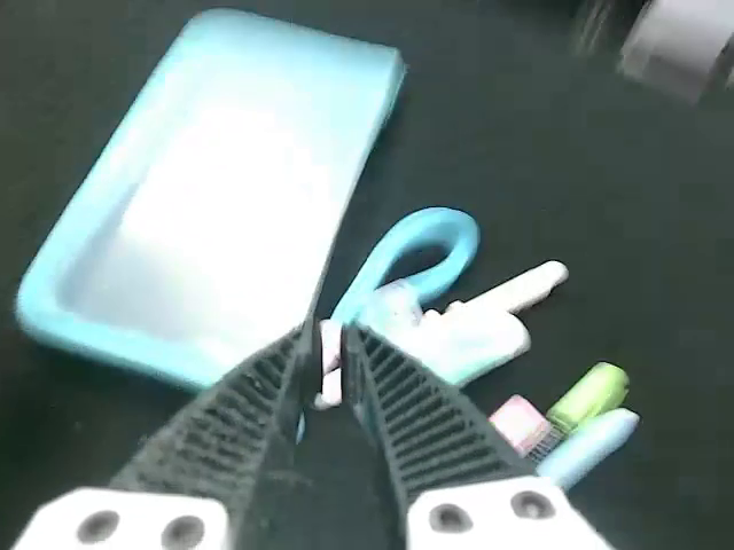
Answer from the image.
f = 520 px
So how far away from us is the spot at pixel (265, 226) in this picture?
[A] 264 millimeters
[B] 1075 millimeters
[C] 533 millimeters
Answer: A
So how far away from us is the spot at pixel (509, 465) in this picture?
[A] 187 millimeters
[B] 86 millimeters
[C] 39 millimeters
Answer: B
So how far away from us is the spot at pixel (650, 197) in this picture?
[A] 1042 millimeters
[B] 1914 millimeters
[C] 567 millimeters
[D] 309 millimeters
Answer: D
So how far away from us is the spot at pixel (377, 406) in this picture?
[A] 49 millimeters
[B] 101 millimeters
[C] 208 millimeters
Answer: B
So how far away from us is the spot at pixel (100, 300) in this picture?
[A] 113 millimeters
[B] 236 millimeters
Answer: B
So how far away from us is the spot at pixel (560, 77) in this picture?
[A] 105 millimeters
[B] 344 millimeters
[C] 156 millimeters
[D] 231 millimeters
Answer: B
